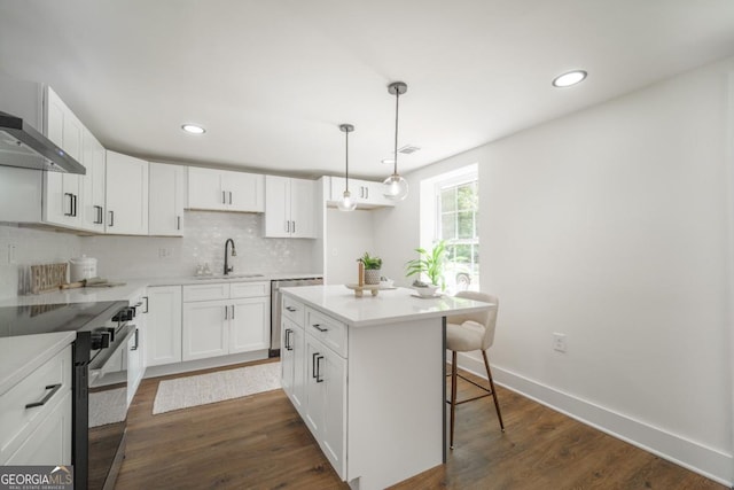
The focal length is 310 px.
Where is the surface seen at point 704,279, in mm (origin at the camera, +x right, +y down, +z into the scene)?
(1951, 199, 1794)

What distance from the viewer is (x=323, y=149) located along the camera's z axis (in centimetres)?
332

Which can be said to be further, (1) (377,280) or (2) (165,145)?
(2) (165,145)

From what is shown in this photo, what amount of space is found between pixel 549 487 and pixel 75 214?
351 cm

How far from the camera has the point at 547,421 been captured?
2297 mm

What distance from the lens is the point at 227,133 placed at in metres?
2.86

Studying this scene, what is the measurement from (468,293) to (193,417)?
7.67 feet

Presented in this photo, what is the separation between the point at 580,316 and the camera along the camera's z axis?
2359 millimetres

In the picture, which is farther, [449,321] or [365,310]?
[449,321]

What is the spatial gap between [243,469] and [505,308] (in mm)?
2425

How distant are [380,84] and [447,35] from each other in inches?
21.9

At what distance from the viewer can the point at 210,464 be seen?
6.04 feet

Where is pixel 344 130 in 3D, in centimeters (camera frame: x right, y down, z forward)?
(-20, -101, 274)

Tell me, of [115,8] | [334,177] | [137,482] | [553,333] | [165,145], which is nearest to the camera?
[115,8]

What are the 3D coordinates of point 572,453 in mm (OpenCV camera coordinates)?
(1282, 1300, 1935)

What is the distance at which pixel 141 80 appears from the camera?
6.44 feet

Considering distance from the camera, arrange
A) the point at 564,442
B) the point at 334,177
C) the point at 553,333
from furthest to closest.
the point at 334,177 → the point at 553,333 → the point at 564,442

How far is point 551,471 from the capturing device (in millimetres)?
1781

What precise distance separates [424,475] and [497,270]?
6.29 ft

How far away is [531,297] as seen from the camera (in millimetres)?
2717

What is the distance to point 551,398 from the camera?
2.51 metres

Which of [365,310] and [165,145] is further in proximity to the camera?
[165,145]

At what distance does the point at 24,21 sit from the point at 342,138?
6.73ft
